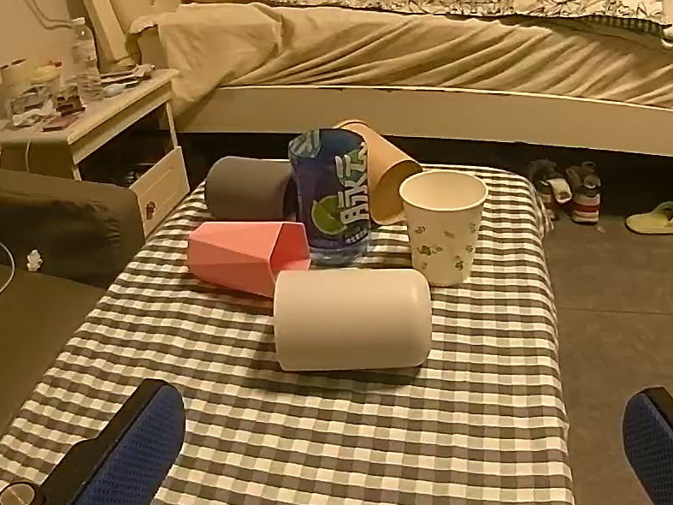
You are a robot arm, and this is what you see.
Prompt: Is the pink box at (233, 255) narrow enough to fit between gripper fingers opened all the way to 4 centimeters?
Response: No.

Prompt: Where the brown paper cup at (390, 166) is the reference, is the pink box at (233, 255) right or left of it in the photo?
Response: Left.

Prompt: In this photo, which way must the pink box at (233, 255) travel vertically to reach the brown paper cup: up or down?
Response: Up.

